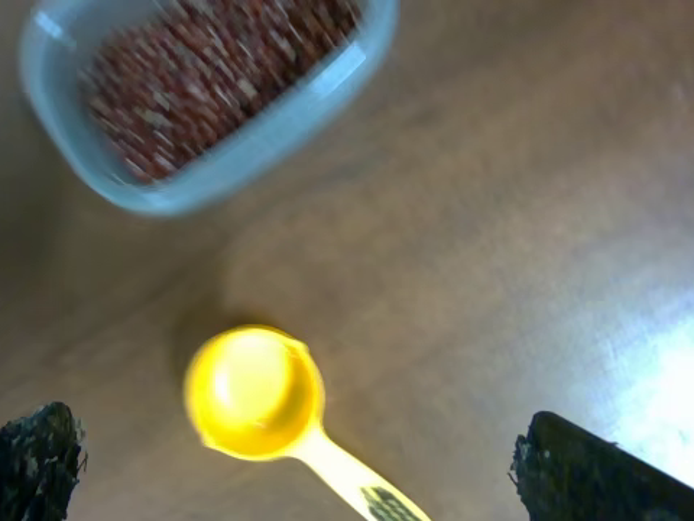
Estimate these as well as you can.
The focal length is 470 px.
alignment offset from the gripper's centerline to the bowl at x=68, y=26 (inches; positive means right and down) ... (-4.3, -3.1)
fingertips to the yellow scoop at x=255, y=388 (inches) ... 6.1
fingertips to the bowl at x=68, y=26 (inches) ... 8.5
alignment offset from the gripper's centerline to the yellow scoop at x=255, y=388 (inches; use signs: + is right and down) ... (-1.0, 3.6)
